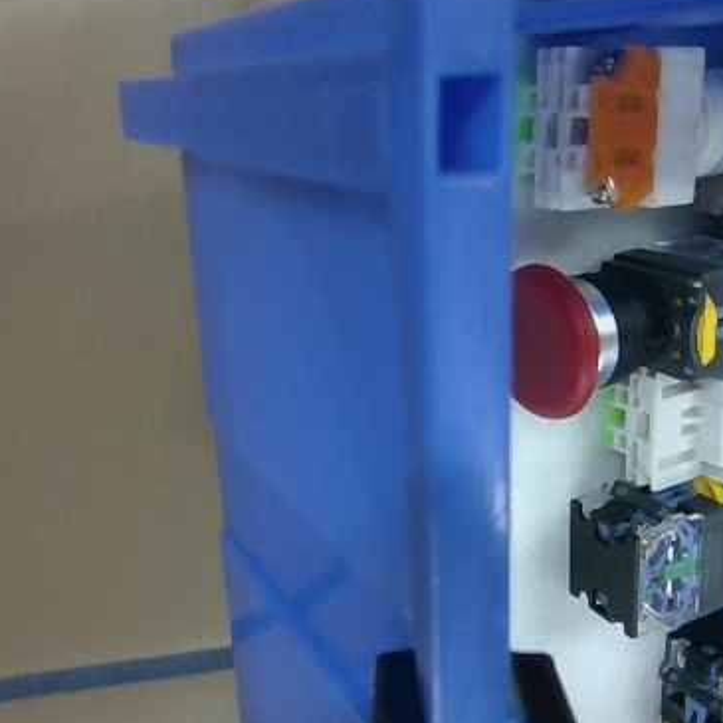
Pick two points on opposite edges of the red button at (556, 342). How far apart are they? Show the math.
Actual size: about 3.9 cm
Endpoints: (556, 270), (556, 416)
Size in pixels = 416 - 270 = 146 px
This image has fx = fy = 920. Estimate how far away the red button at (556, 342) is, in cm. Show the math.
Depth = focal length * actual size / size in pixels = 920 * 3.9 / 146 = 24.6 cm
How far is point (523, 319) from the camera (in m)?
0.247
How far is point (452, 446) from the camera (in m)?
0.114
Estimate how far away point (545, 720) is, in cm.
13.4
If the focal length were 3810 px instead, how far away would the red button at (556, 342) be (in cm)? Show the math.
Depth = focal length * actual size / size in pixels = 3810 * 3.9 / 146 = 101.8 cm
